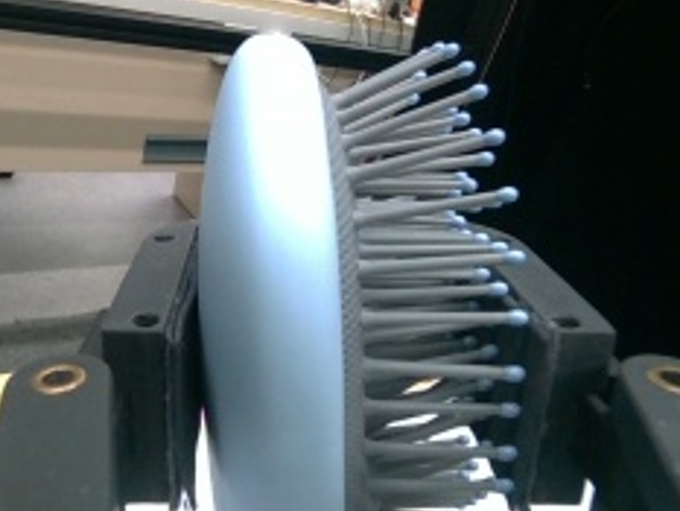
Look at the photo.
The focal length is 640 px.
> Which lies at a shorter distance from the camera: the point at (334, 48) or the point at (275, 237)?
The point at (275, 237).
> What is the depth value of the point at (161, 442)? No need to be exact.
8 centimeters.
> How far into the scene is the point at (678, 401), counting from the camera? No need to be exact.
7 centimeters.
